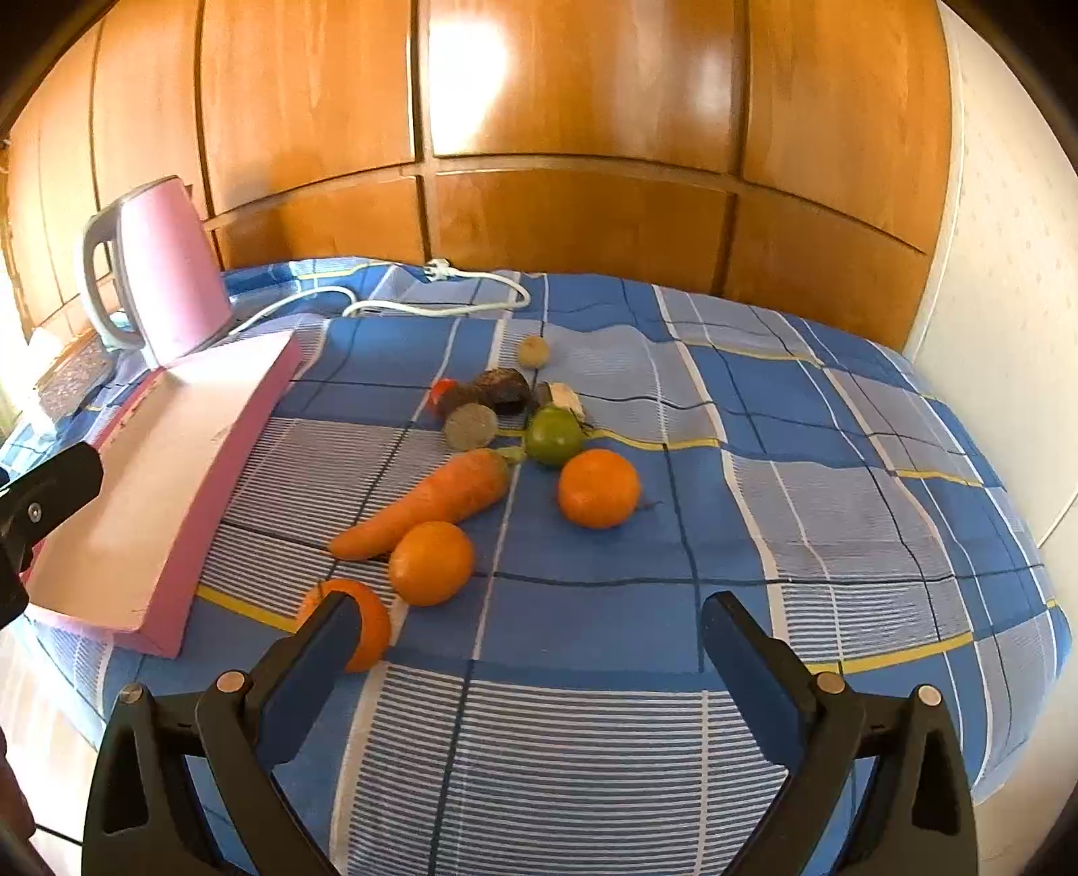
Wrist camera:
Could you tell me the width of the green fruit at (556, 436)?
[A] 32.4 centimetres [B] 7.1 centimetres [C] 3.3 centimetres [D] 15.1 centimetres
[C] 3.3 centimetres
I'd like the distance from the camera to the carrot.
[A] 5.5 centimetres [B] 10.5 centimetres [C] 20.1 centimetres [D] 2.9 centimetres
[C] 20.1 centimetres
Estimate the distance from the camera to the green fruit at (556, 436).
[A] 23.0 centimetres [B] 14.5 centimetres
[A] 23.0 centimetres
how far between the green fruit at (556, 436) and the blue checked cloth at (552, 719)
[A] 14.7 centimetres [B] 31.7 centimetres
[A] 14.7 centimetres
